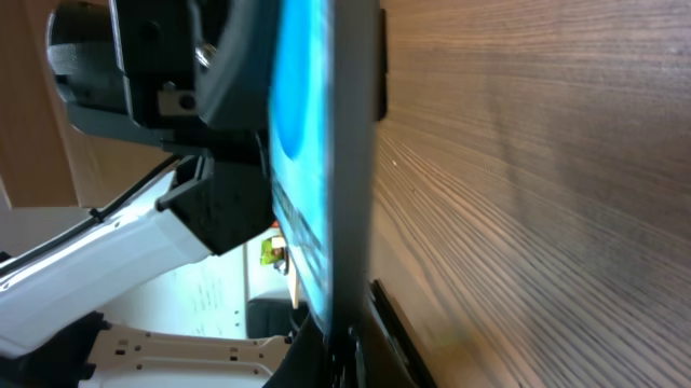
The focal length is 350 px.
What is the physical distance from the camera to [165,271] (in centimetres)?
24.8

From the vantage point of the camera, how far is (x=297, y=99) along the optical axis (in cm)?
6.3

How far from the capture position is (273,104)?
9.3cm

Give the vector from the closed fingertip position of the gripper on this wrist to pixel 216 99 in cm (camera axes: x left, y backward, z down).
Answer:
(3.7, -0.9, -6.3)

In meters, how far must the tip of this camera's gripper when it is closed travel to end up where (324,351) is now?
0.028

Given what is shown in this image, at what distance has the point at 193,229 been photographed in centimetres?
23.1

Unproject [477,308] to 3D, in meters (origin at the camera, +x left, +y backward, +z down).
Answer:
(-0.124, -0.319, 0.106)

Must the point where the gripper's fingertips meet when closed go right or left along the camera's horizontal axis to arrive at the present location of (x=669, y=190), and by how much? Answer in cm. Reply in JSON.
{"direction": "right", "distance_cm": 16.2}

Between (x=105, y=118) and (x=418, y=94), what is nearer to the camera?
(x=105, y=118)

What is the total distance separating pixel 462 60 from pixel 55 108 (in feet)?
2.895

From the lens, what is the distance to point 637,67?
184 millimetres

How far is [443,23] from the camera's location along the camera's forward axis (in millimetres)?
363

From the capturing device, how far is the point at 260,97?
0.334ft

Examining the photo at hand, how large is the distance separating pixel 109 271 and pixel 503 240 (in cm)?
29.7

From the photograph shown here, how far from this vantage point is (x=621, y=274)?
194 mm

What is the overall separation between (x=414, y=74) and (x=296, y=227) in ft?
1.309

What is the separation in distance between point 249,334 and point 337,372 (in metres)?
2.758

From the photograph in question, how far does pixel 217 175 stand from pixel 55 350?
22.7 cm

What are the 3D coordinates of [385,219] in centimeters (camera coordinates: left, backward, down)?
(-6.6, -52.9, 4.0)

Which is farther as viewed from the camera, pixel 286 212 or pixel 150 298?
pixel 150 298

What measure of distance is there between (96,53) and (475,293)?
13.06 inches

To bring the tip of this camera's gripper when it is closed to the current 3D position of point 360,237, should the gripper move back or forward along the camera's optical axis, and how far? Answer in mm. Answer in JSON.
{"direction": "back", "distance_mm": 44}

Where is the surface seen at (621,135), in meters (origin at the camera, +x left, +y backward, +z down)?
(-0.155, -0.193, -0.032)

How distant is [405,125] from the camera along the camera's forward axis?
45.5 centimetres

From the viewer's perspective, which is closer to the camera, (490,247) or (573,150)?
(573,150)

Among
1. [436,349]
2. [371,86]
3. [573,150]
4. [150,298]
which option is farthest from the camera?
[150,298]

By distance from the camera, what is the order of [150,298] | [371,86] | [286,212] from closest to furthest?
[371,86] < [286,212] < [150,298]
